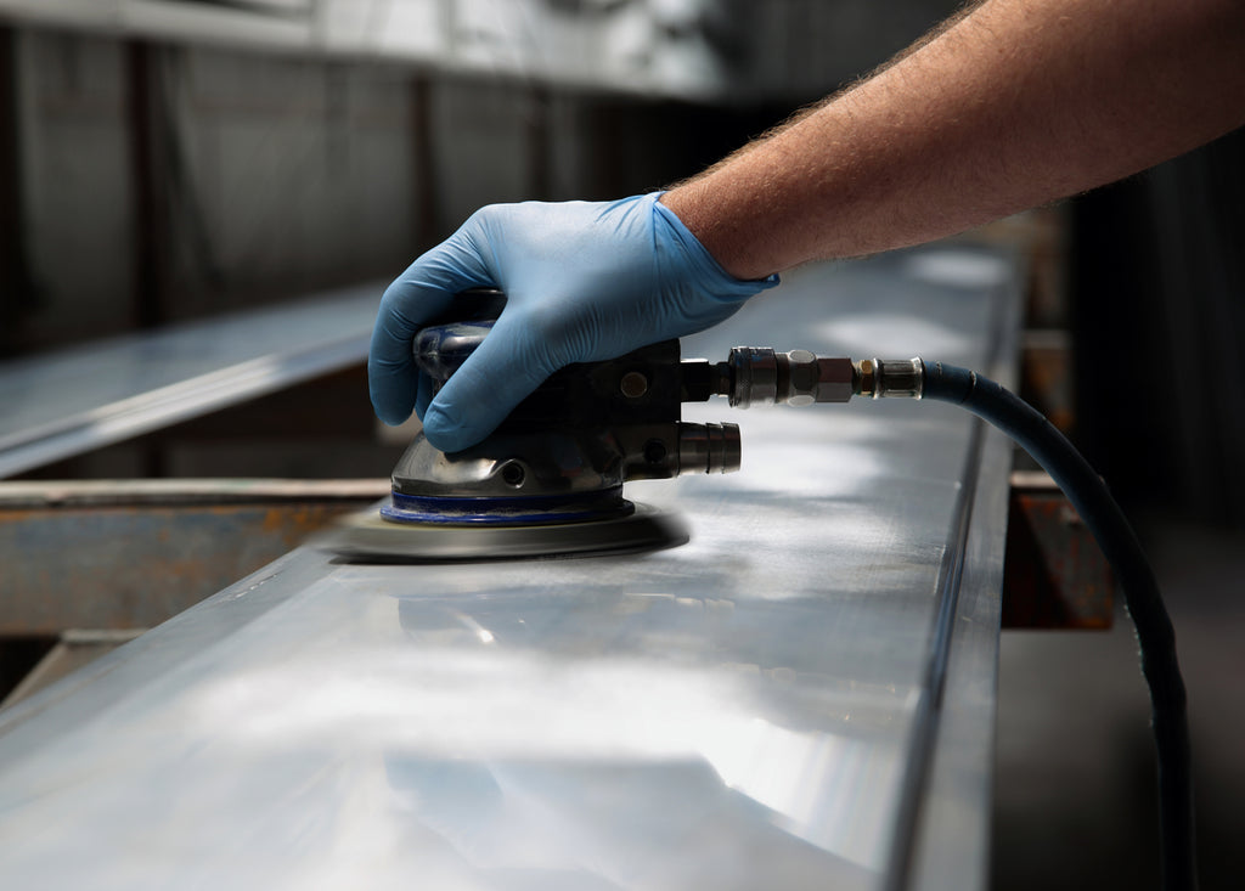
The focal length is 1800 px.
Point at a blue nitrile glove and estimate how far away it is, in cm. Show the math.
Position in the image: (547, 305)
Edges: (367, 372), (775, 278)
Size in pixels = sqrt((775 - 367)^2 + (372 - 278)^2) = 419 px
Actual size ≈ 17.1 cm
Depth = focal length * actual size / size in pixels = 1800 * 17.1 / 419 = 73.5 cm
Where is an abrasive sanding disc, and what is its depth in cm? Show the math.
Position in the image: (499, 537)
Edges: (319, 541), (685, 534)
Size in pixels = sqrt((685 - 319)^2 + (541 - 534)^2) = 366 px
Actual size ≈ 14.8 cm
Depth = focal length * actual size / size in pixels = 1800 * 14.8 / 366 = 72.8 cm
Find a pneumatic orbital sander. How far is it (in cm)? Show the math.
Position in the image: (572, 452)
Edges: (325, 545), (848, 362)
Size in pixels = sqrt((848 - 325)^2 + (545 - 362)^2) = 554 px
Actual size ≈ 22.9 cm
Depth = focal length * actual size / size in pixels = 1800 * 22.9 / 554 = 74.4 cm
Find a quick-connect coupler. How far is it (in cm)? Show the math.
Position in the image: (812, 378)
Edges: (720, 376), (922, 378)
Size in pixels = sqrt((922 - 720)^2 + (378 - 376)^2) = 202 px
Actual size ≈ 8.5 cm
Depth = focal length * actual size / size in pixels = 1800 * 8.5 / 202 = 75.7 cm
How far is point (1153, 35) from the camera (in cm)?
61.4
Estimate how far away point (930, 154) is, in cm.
67.6
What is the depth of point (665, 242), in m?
0.73
